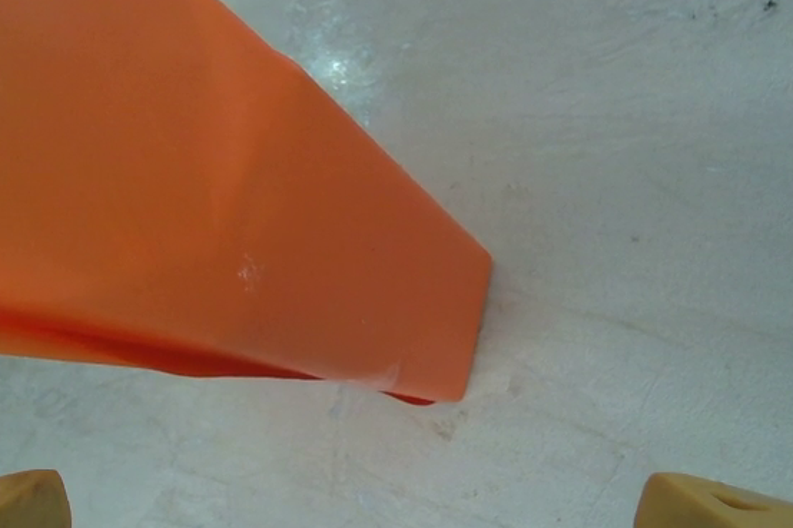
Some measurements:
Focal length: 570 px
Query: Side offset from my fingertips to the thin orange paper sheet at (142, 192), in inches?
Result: left by 1.5
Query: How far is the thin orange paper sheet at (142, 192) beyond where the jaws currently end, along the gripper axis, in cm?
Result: 3.0
